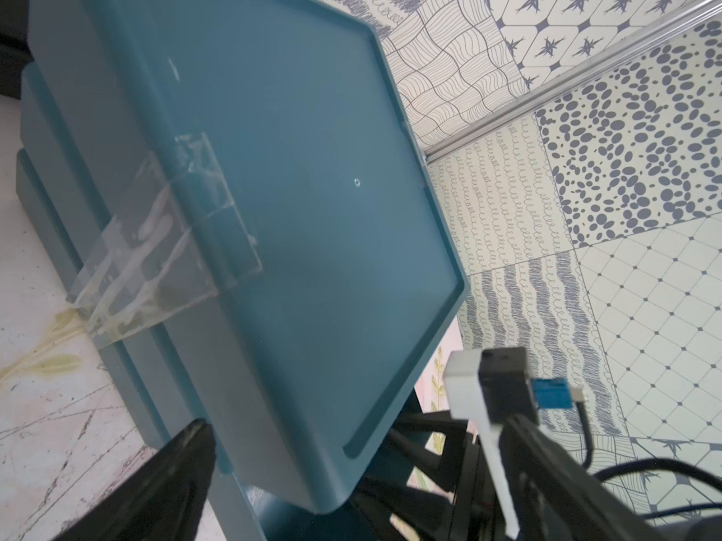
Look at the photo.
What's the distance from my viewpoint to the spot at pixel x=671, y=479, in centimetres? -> 55.8
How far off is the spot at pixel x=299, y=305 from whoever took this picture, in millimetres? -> 117
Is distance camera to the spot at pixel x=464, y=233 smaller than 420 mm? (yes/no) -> No.
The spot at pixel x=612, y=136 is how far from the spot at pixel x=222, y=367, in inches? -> 32.1
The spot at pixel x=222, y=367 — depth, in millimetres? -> 116
